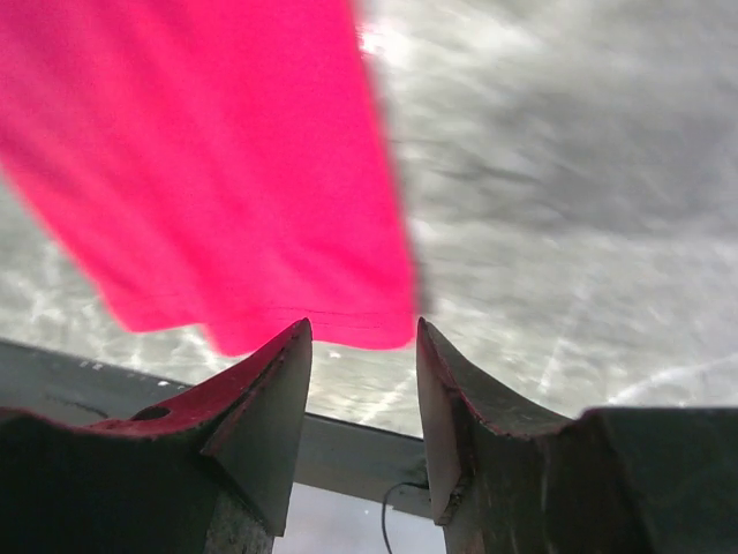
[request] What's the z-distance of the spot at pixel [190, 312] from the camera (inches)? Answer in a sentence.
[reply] In this image, the depth of the spot at pixel [190, 312] is roughly 10.1 in.
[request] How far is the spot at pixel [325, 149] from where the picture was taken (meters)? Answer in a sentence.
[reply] The spot at pixel [325, 149] sits 0.168 m from the camera.
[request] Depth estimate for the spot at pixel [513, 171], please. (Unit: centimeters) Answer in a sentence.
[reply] The range from the camera to the spot at pixel [513, 171] is 15.9 cm.
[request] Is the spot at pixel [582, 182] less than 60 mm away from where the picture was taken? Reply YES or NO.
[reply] NO
